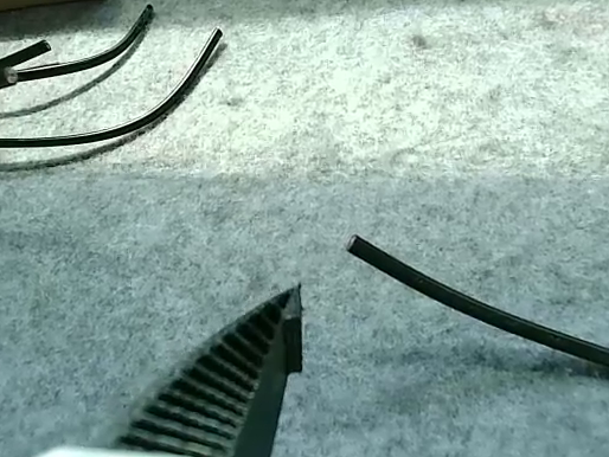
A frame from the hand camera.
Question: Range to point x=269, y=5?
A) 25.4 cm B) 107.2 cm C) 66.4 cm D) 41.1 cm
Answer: A

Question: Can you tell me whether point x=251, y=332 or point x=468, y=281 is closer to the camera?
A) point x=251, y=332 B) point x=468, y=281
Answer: A

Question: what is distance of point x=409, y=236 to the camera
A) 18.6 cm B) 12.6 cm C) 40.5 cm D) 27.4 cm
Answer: A

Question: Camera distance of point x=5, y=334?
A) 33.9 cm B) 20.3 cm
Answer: B

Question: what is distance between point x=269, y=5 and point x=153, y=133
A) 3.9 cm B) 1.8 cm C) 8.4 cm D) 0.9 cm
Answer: C

